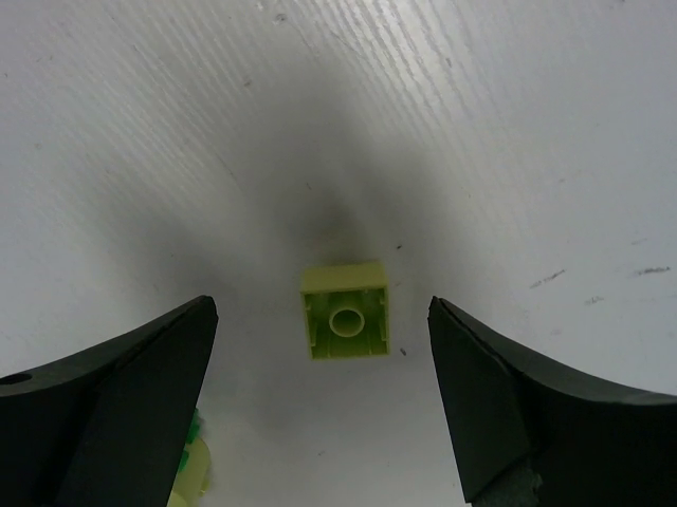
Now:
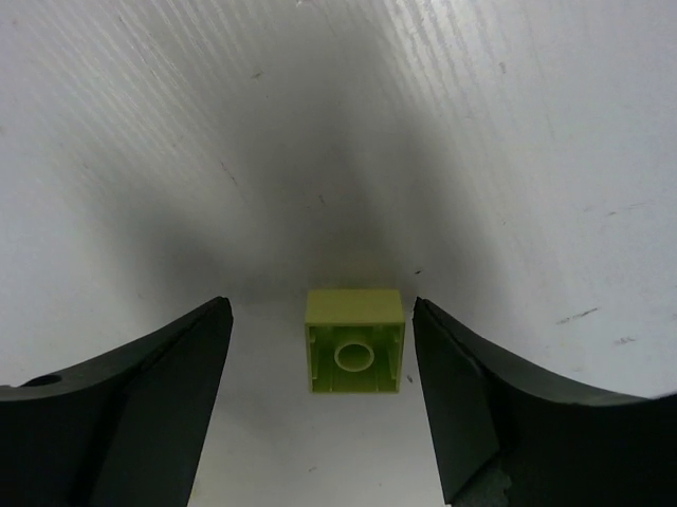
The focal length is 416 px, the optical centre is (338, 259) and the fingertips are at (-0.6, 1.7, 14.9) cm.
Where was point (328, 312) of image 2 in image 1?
[321, 281]
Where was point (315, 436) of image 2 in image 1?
[319, 414]
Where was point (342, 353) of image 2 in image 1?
[336, 319]
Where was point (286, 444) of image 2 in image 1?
[293, 424]
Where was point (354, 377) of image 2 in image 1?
[349, 342]
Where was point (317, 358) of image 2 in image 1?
[314, 326]
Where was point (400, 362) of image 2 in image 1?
[387, 323]
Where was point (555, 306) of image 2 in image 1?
[527, 271]
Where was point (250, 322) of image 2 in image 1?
[251, 305]
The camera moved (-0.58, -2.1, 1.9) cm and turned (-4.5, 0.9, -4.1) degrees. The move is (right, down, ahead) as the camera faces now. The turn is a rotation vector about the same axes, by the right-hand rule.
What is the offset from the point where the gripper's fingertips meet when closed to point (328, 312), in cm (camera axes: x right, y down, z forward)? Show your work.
Same point in image 1: (321, 281)
Lens distortion: small
Without the rotation = (321, 281) rotated by (4.5, -0.9, 4.1) degrees = (314, 247)
Parallax in y = 247 - 312 = -65 px
Pixels from centre = 247 - 259 = -12 px
Depth = (focal length * move down - pixels from centre * move ahead) / parallax = (416 * (-2.1) - (-12) * 1.9) / (-65) = (-873.6 - (-22.8)) / (-65) = -850.8 / (-65) = 13.1 cm
Right of the camera = (x - centre x) * depth / focal length = (328 - 338) * 13.1 / 416 = -0.3 cm
Down from the camera = (y - centre y) * depth / focal length = (312 - 259) * 13.1 / 416 = 1.7 cm
From the fingertips = (right, down, depth) - fingertips = (-0.3, 1.7, 13.1) - (-0.6, 1.7, 14.9) = (0.3, 0.0, -1.8) cm
Between the fingers? maybe
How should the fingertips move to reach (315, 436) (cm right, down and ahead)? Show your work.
Same point in image 1: (319, 414)
Lens distortion: small
Without the rotation = (319, 414) rotated by (4.5, -0.9, 4.1) degrees = (303, 376)
Parallax in y = 376 - 436 = -60 px
Pixels from centre = 376 - 259 = 117 px
Depth = (focal length * move down - pixels from centre * move ahead) / parallax = (416 * (-2.1) - 117 * 1.9) / (-60) = (-873.6 - 222.3) / (-60) = -1095.9 / (-60) = 18.3 cm
Right of the camera = (x - centre x) * depth / focal length = (315 - 338) * 18.3 / 416 = -1.0 cm
Down from the camera = (y - centre y) * depth / focal length = (436 - 259) * 18.3 / 416 = 7.8 cm
From the fingertips = (right, down, depth) - fingertips = (-1.0, 7.8, 18.3) - (-0.6, 1.7, 14.9) = (-0.4, 6.1, 3.4) cm
Between the fingers? no
